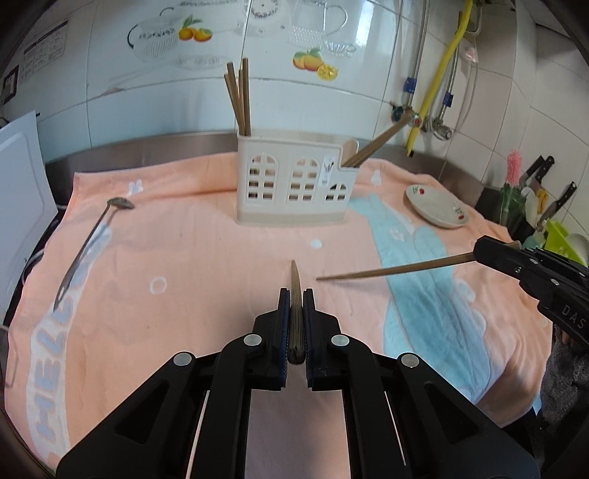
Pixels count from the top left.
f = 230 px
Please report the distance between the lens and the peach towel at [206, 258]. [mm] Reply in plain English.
288 mm from the camera.
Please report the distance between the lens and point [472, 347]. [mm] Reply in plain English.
221 mm from the camera.
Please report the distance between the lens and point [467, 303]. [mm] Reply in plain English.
284 mm from the camera.
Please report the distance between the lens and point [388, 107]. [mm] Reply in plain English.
455 mm from the camera.
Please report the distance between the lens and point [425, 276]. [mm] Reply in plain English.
323 mm from the camera.
